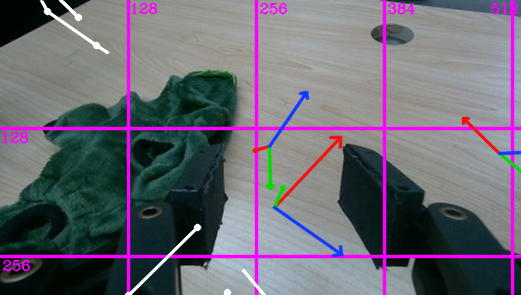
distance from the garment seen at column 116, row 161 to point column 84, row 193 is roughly 3.8 centimetres
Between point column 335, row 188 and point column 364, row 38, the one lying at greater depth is point column 364, row 38.
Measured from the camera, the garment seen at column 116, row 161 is 23.1 centimetres away.
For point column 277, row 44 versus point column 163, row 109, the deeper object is point column 277, row 44.
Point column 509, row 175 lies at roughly 19.7 centimetres from the camera.
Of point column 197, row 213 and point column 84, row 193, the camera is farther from point column 84, row 193.
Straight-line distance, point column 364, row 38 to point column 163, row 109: 25.6 centimetres.
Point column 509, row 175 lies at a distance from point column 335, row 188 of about 12.8 centimetres.
